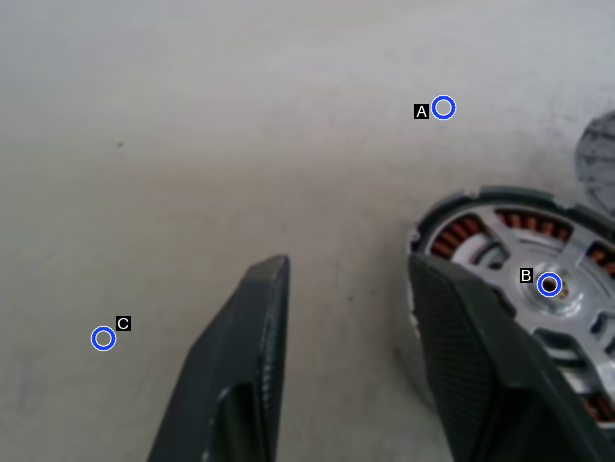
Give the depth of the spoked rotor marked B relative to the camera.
Somewhere near 11.9 cm.

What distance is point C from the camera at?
The depth is 12.9 cm.

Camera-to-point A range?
Maybe 22.2 cm.

